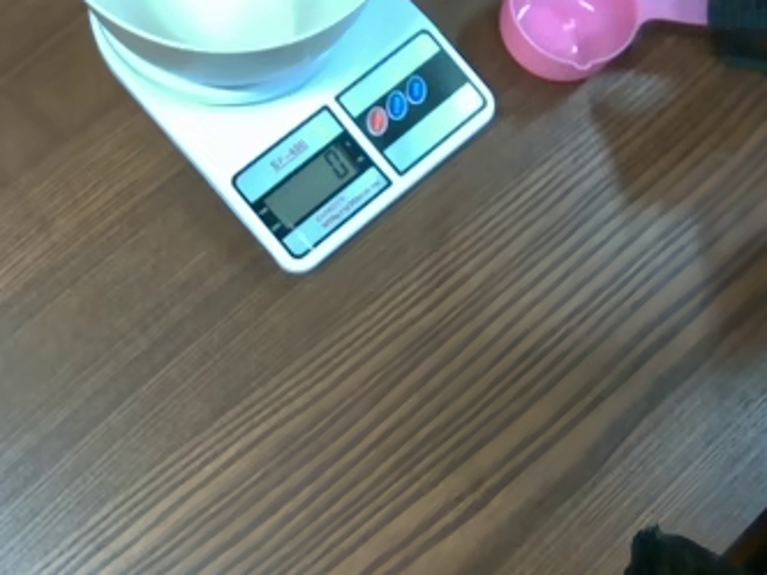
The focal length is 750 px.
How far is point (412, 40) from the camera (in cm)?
40.9
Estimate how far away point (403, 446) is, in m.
0.387
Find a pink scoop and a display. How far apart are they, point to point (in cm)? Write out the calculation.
Pink scoop: at (576, 10), depth ≈ 41.9 cm
Display: at (319, 181), depth ≈ 39.3 cm
Gap in the image plane ≈ 17.7 cm
Depth gap = 41.9 - 39.3 = 2.6 cm
Distance = √(gap in the image plane² + depth gap²) = √(17.7² + 2.6²) = 17.9 cm
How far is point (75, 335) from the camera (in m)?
0.391
